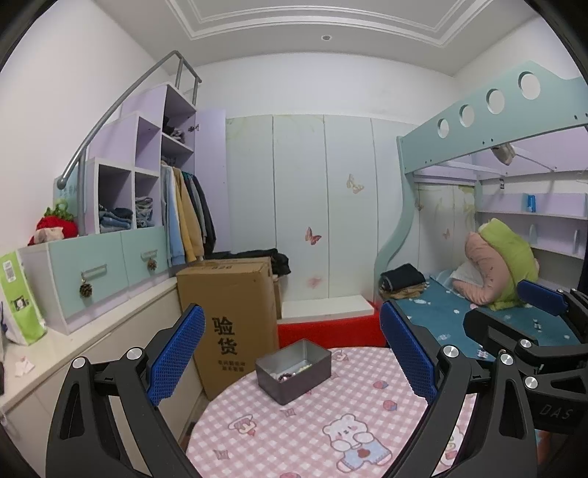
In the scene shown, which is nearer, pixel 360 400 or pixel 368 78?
pixel 360 400

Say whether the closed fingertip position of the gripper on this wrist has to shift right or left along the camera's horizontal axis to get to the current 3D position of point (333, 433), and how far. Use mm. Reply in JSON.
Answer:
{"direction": "right", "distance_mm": 76}

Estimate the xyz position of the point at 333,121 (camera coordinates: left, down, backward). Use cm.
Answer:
(-34.7, -98.6, -161.2)

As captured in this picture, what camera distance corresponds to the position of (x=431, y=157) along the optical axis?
1.188 m

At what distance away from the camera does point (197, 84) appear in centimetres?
144.3

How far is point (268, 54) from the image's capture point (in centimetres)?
152.3

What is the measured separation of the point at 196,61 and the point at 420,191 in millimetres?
2357

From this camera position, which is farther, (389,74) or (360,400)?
(389,74)

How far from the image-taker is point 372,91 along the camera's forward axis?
62.00 inches

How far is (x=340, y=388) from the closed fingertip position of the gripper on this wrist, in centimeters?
40.3

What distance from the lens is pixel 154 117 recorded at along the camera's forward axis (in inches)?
40.55

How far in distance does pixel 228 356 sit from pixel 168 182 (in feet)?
3.321

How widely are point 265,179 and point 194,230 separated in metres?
0.688

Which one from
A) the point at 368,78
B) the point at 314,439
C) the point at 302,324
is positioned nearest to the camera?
the point at 314,439

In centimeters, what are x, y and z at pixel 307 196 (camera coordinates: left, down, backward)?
(-12.7, -36.5, -169.0)

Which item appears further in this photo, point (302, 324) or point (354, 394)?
point (302, 324)

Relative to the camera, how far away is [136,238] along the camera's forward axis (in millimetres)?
863

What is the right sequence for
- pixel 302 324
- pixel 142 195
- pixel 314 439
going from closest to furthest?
pixel 314 439 → pixel 142 195 → pixel 302 324

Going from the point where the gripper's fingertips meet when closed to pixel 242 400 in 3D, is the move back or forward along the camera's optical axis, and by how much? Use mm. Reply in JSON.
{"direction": "forward", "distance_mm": 253}

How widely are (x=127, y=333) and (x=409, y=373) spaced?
2.902 feet

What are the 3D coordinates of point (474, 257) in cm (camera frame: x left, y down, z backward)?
(-136.5, 9.4, -127.5)

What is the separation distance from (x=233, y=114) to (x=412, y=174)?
1552mm

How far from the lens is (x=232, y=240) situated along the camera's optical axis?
67.68 inches

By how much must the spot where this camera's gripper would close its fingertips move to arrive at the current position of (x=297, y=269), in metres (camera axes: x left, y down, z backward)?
(-0.060, 0.157, -1.629)

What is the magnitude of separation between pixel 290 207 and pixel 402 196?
93.8 cm

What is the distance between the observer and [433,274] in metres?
1.750

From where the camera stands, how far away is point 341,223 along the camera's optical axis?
171.7 centimetres
